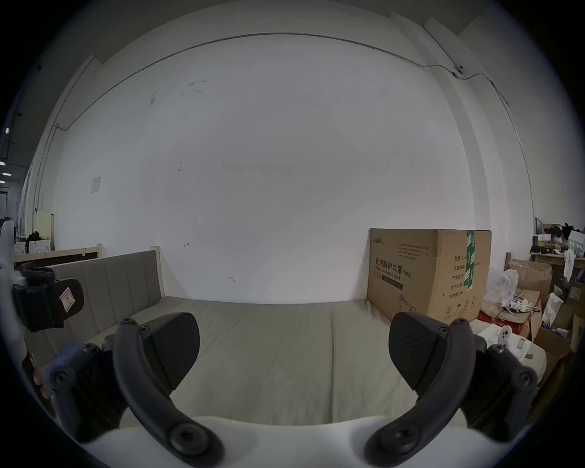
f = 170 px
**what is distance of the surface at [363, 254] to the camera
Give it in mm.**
About 1113mm.

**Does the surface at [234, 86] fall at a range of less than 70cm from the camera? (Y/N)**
N.

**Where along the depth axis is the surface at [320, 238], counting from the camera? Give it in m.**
It's 1.097m away.

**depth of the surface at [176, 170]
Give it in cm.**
I'd estimate 104.0cm.

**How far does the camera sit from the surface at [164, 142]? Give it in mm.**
The camera is 1024mm from the surface at [164, 142].

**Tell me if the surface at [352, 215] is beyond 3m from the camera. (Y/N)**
N.

